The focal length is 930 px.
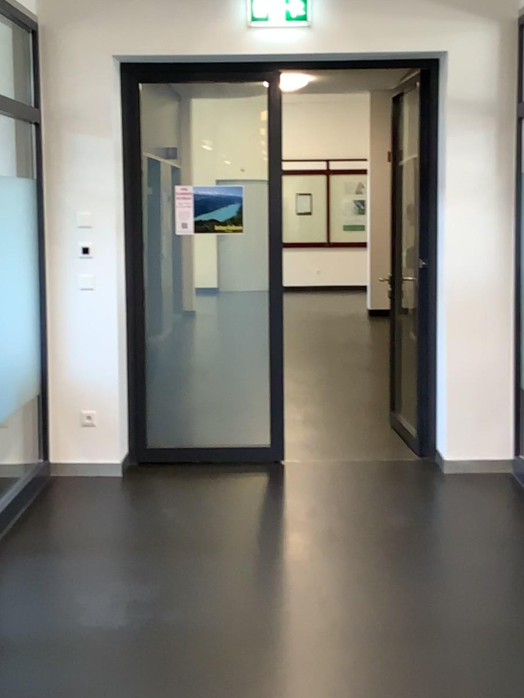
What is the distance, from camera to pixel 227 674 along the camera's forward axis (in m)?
3.26

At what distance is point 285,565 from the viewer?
4166 millimetres

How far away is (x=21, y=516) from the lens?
15.9 ft

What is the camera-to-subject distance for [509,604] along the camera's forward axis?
374 cm

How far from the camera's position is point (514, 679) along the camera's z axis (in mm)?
3190

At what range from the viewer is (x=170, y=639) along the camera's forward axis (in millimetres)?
3524

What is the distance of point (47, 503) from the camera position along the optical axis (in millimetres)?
5068

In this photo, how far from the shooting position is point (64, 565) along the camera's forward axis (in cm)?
424

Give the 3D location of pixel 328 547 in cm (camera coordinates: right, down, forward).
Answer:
(31, 90, 434)

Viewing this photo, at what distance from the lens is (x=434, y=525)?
15.1 ft
